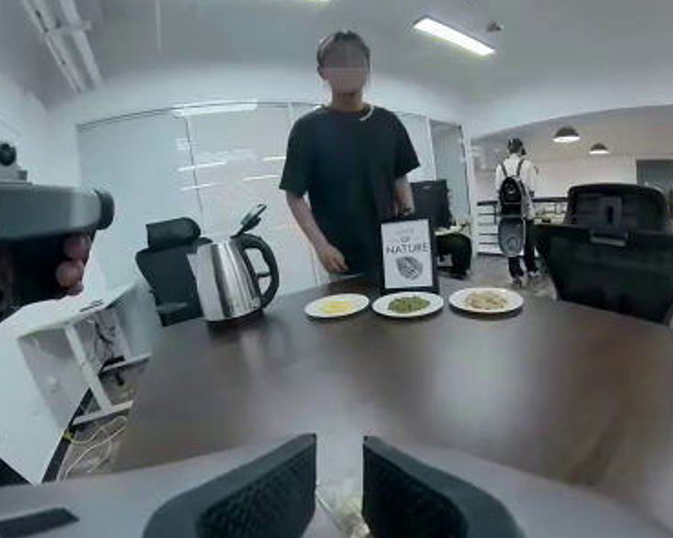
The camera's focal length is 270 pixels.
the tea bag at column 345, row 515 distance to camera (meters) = 0.17
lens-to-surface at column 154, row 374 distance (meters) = 0.44
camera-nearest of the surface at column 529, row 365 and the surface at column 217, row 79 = surface at column 529, row 365
